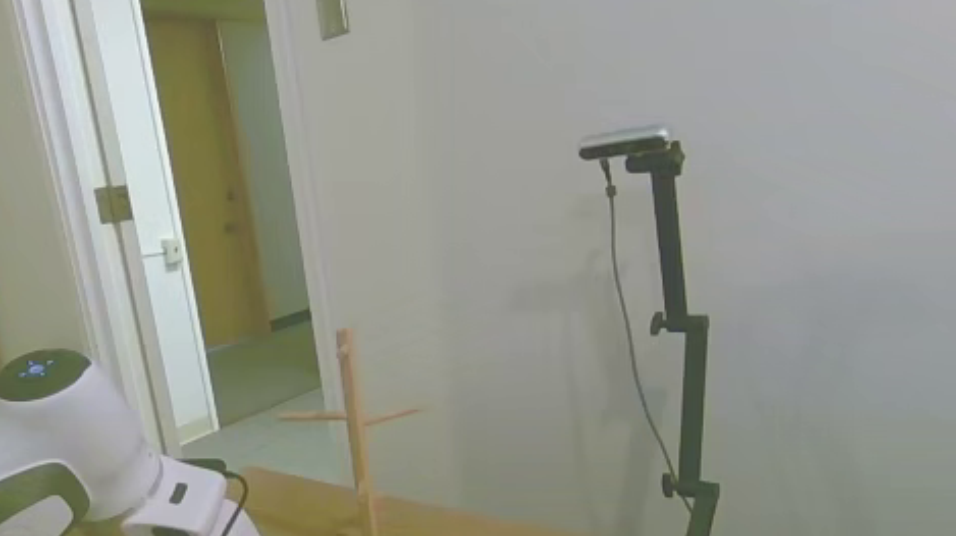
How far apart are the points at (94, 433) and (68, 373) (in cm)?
4.8
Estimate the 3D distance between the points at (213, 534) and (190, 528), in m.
0.027
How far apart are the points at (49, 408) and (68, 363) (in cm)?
4.2
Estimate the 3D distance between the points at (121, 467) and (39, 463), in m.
0.066
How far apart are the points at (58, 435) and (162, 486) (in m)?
0.117
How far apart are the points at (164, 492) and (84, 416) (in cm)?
11.5
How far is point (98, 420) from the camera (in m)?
0.603
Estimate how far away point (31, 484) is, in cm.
57.6
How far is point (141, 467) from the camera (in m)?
0.656
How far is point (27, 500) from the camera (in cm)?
57.2
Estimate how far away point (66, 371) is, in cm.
59.4
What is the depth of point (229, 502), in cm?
70.6
